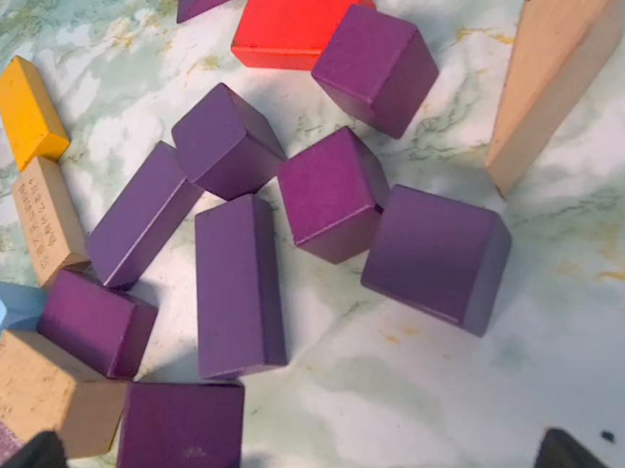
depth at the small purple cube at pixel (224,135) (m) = 0.183
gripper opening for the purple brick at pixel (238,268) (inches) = 1.2
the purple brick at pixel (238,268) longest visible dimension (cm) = 5.9
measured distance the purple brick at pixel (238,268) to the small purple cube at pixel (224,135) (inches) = 1.8
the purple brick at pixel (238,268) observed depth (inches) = 7.0
